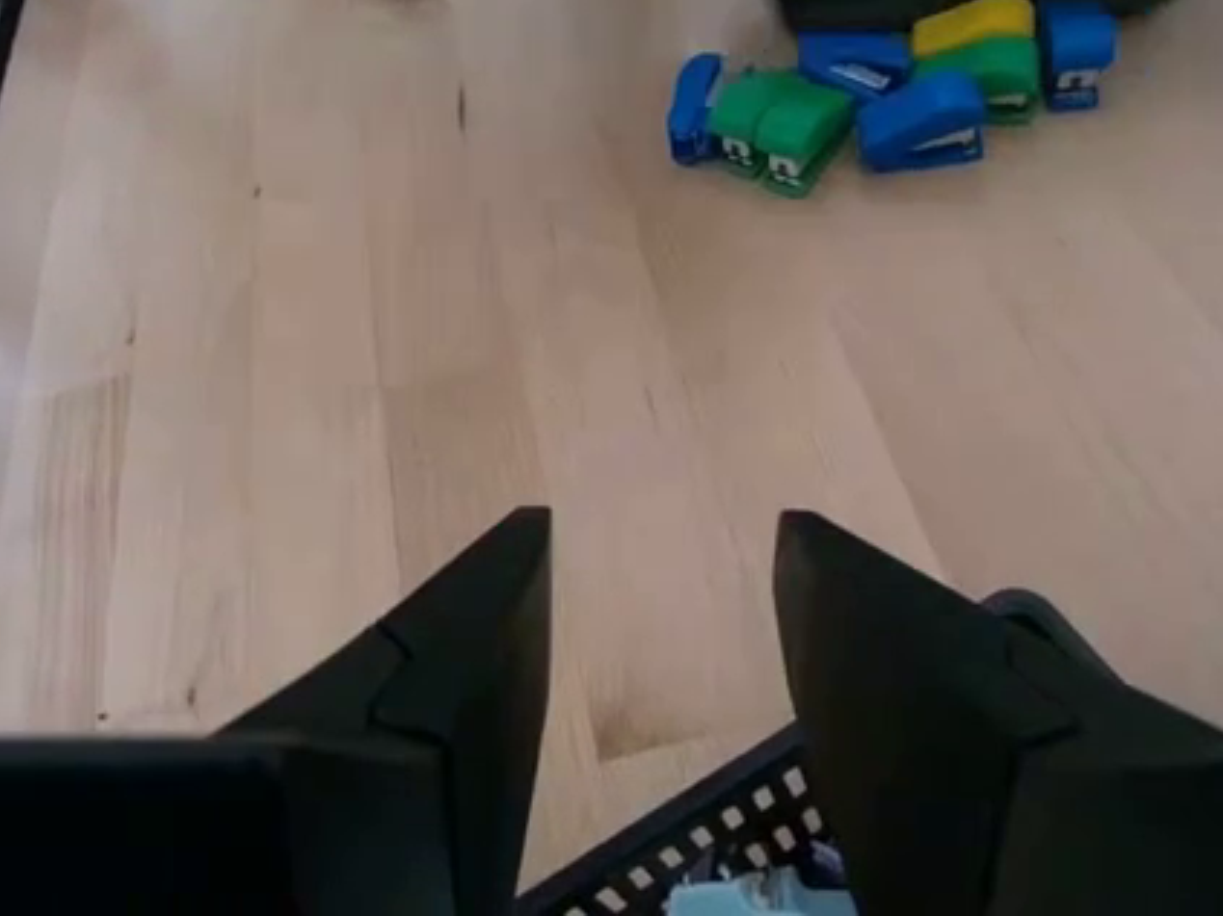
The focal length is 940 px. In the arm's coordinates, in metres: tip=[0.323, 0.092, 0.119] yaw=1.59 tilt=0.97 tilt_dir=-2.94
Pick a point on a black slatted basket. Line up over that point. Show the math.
Black slatted basket: at (747, 816)
Spot straight below the gripper: (781, 779)
Error right in the picture ≈ -0.004 m
Error up in the picture ≈ -0.015 m
Picture right, in the arm's axes = (cos(yaw), sin(yaw)) = (cos(1.59), sin(1.59)) = (-0.019, 1.000)
Picture up, in the arm's axes = (-sin(yaw), cos(yaw)) = (-1.000, -0.019)
Move = error right · picture right + error up · picture up = -0.004 · (-0.019, 1.000) + (-0.015) · (-1.000, -0.019) = (0.015, -0.004) m
Goal = tip + move = (0.323, 0.092) + (0.015, -0.004) = (0.338, 0.088) m
Distance to move = √(0.015² + (-0.004)²) = 0.016 m
Already lined up (within 0.02 m)? 0.016 < 0.02, so yes
